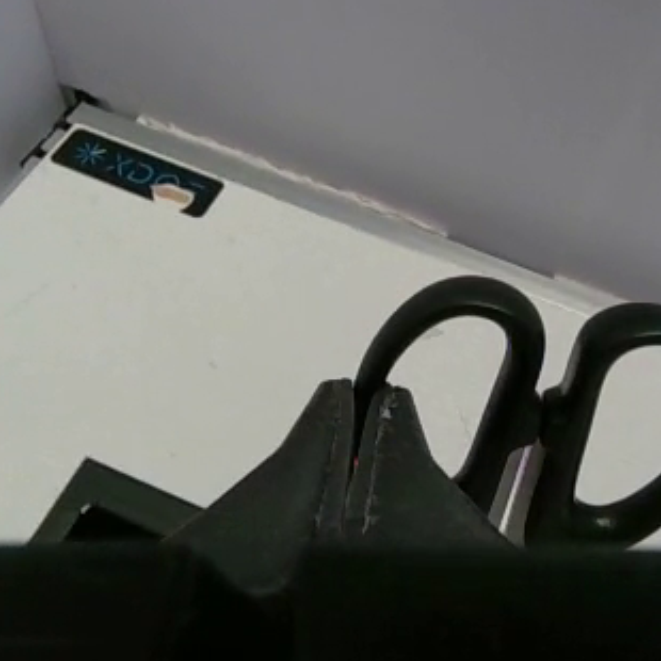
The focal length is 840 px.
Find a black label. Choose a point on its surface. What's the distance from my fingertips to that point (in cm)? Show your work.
Where the fingertips would meet: pixel (367, 405), depth ~ 14.9 cm
Black label: pixel (139, 175), depth ~ 54.7 cm
Ahead = object depth - fingertip depth = 54.7 - 14.9 = 39.8 cm
Right of the fingertips ~ -16.3 cm
Down from the fingertips ~ -10.5 cm
Straight-line distance = sqrt(ahead**2 + right**2 + down**2) = sqrt(39.8**2 + (-16.3)**2 + (-10.5)**2) = 44.3 cm
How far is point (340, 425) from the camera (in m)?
0.12
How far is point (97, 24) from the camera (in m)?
0.53
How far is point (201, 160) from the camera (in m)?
0.56
